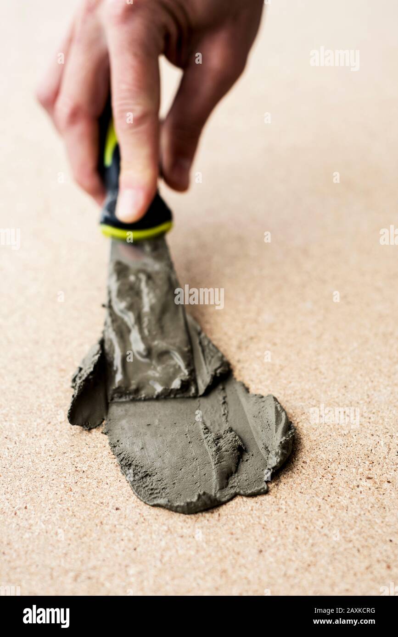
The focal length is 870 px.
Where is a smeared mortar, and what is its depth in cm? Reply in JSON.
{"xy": [173, 397], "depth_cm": 31.5}
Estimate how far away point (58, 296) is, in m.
0.370
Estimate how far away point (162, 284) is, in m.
0.345
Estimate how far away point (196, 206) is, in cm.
42.9
